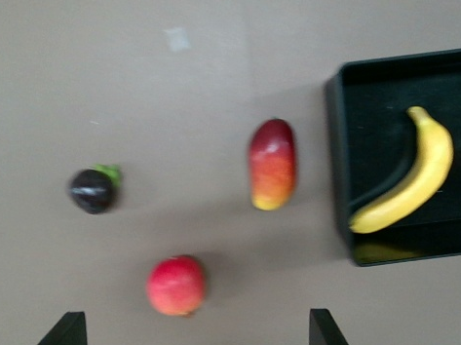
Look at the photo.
<question>Where does the dark mangosteen lie, in metres, relative to the point between the gripper's closed fingertips? Use camera axes x right, y up, z backward.</question>
<answer>(-0.160, 0.043, -0.321)</answer>
<question>Please determine the vector pointing from the gripper's fingertips to the pomegranate, with components in metres along the camera axes (x right, y up, z backward).</question>
<answer>(-0.052, -0.082, -0.329)</answer>
<question>Tell me the x, y, z offset in metres from the gripper's fingertips to the red-yellow mango, along camera axes x right, y up, z backward.</question>
<answer>(0.072, 0.077, -0.315)</answer>
<question>Estimate the position of the curved yellow banana with respect to the gripper's fingertips: three numbers x, y, z in metres, camera axes x right, y up, z backward.</question>
<answer>(0.269, 0.061, -0.355)</answer>
